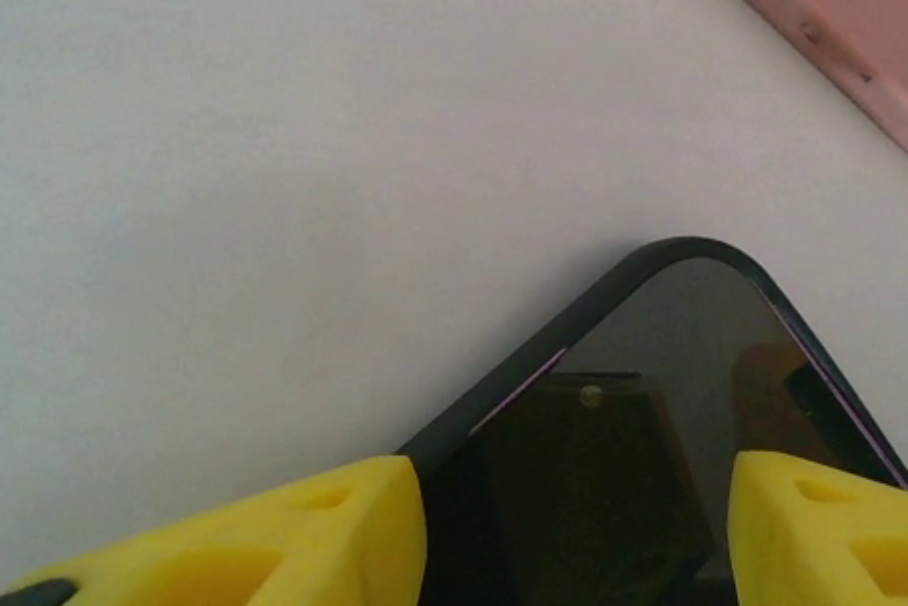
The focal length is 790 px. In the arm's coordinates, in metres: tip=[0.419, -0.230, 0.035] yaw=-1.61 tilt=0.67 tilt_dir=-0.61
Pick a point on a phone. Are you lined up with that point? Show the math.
Phone: at (578, 470)
Where the gripper would land, going straight down: (549, 479)
Offset right in the picture ≈ 0.004 m
Offset up in the picture ≈ 0.001 m
Picture right, in the arm's axes = (cos(yaw), sin(yaw)) = (cos(-1.61), sin(-1.61)) = (-0.039, -0.999)
Picture up, in the arm's axes = (-sin(yaw), cos(yaw)) = (0.999, -0.039)
Move = offset right · picture right + offset up · picture up = 0.004 · (-0.039, -0.999) + 0.001 · (0.999, -0.039) = (0.001, -0.004) m
Target = tip + move = (0.419, -0.230) + (0.001, -0.004) = (0.420, -0.234) m
Length of the move = √(0.001² + (-0.004)²) = 0.004 m
Lined up (within 0.02 m)? 0.004 < 0.02, so yes
